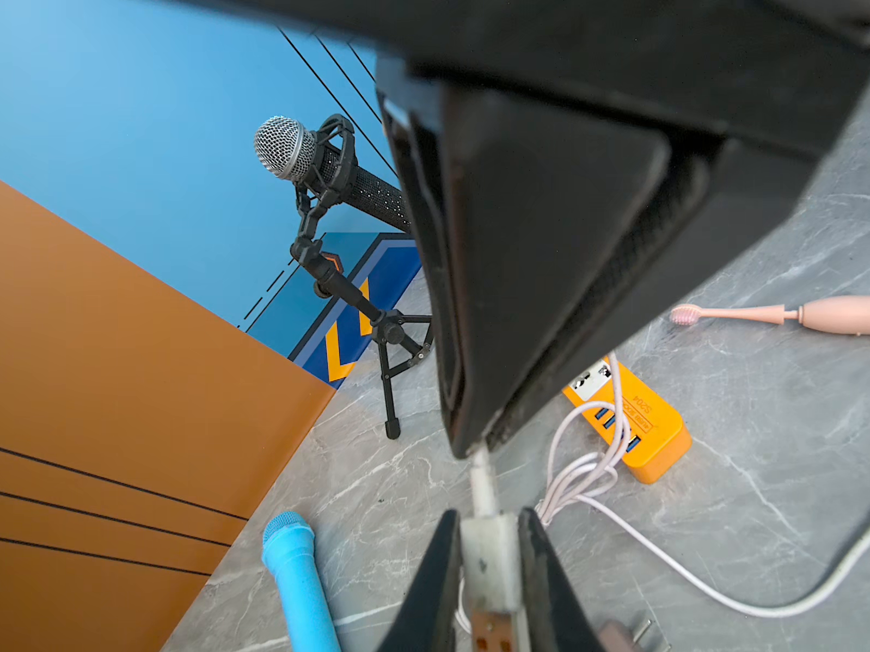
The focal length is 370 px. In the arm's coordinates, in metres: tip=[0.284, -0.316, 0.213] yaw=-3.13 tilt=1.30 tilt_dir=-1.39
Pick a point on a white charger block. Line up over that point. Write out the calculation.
White charger block: pixel (489, 559)
Spot straight below the gripper: (490, 526)
Gap right in the image ~ 0.006 m
Gap up in the image ~ -0.009 m
Image right, in the arm's axes = (cos(yaw), sin(yaw)) = (cos(-3.13), sin(-3.13)) = (-1.000, -0.012)
Image up, in the arm's axes = (-sin(yaw), cos(yaw)) = (0.012, -1.000)
Move = gap right * image right + gap up * image up = 0.006 * (-1.000, -0.012) + (-0.009) * (0.012, -1.000) = (-0.006, 0.009) m
Goal = tip + move = (0.284, -0.316) + (-0.006, 0.009) = (0.278, -0.307) m
Length of the move = sqrt((-0.006)**2 + 0.009**2) = 0.011 m
Lined up before the move (within 0.02 m)? 0.011 < 0.02, so yes
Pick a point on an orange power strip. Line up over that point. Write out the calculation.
Orange power strip: pixel (647, 417)
Spot straight below the gripper: (490, 526)
Gap right in the image ~ 0.030 m
Gap up in the image ~ 0.104 m
Image right, in the arm's axes = (cos(yaw), sin(yaw)) = (cos(-3.13), sin(-3.13)) = (-1.000, -0.012)
Image up, in the arm's axes = (-sin(yaw), cos(yaw)) = (0.012, -1.000)
Move = gap right * image right + gap up * image up = 0.030 * (-1.000, -0.012) + 0.104 * (0.012, -1.000) = (-0.029, -0.104) m
Goal = tip + move = (0.284, -0.316) + (-0.029, -0.104) = (0.255, -0.420) m
Length of the move = sqrt((-0.029)**2 + (-0.104)**2) = 0.108 m
Lined up before the move (within 0.02 m)? 0.108 >= 0.02, so no
